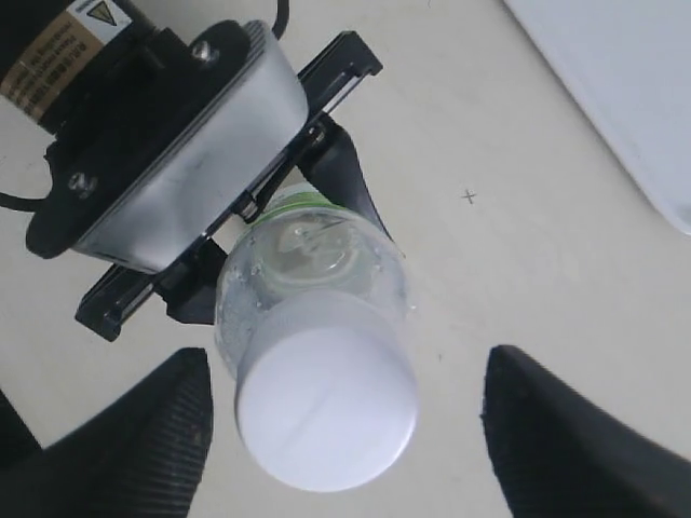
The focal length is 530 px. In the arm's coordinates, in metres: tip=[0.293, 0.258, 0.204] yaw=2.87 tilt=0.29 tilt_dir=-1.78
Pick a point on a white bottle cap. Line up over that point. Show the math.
White bottle cap: at (327, 396)
Going straight down, the gripper lands at: (350, 387)
Offset right in the picture ≈ -0.005 m
Offset up in the picture ≈ 0.000 m
Picture right, in the arm's axes = (cos(yaw), sin(yaw)) = (cos(2.87), sin(2.87)) = (-0.963, 0.268)
Picture up, in the arm's axes = (-sin(yaw), cos(yaw)) = (-0.268, -0.963)
Move = offset right · picture right + offset up · picture up = -0.005 · (-0.963, 0.268) + 0.000 · (-0.268, -0.963) = (0.005, -0.001) m
Target = tip + move = (0.293, 0.258) + (0.005, -0.001) = (0.298, 0.257) m
Length of the move = √(0.005² + (-0.001)²) = 0.005 m
Lined up to begin with (within 0.02 m)? 0.005 < 0.02, so yes
